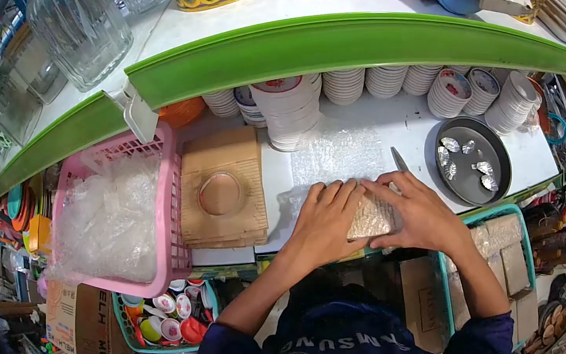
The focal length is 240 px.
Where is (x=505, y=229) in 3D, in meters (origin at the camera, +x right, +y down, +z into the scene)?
(0.557, 0.152, 0.402)

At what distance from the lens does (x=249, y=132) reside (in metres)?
0.471

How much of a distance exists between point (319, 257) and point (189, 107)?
0.380 meters

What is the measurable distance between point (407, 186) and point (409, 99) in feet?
1.018

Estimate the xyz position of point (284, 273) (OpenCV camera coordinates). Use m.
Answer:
(-0.001, 0.135, 0.315)

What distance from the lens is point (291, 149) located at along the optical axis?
0.476 metres

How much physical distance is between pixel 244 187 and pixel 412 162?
34.0 centimetres

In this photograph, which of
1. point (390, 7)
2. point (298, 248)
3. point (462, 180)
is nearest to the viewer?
point (390, 7)

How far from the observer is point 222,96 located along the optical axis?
463mm

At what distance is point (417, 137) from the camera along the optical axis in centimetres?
46.4

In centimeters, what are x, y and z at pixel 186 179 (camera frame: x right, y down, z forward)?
(-19.0, 0.7, 44.4)

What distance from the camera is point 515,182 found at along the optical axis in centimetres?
37.9

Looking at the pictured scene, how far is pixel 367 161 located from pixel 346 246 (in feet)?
0.653

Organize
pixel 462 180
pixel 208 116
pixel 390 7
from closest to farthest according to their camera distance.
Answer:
pixel 390 7
pixel 462 180
pixel 208 116

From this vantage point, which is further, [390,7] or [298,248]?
[298,248]

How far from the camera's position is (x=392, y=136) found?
47.0cm

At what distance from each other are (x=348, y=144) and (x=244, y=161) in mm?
211

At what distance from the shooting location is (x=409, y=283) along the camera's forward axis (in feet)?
1.789

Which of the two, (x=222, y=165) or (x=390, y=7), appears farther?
(x=222, y=165)

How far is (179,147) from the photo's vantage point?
49.5 centimetres

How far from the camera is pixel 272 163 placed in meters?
0.493

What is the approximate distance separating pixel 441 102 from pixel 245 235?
48.9 cm

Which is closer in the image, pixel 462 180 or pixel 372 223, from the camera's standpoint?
pixel 372 223
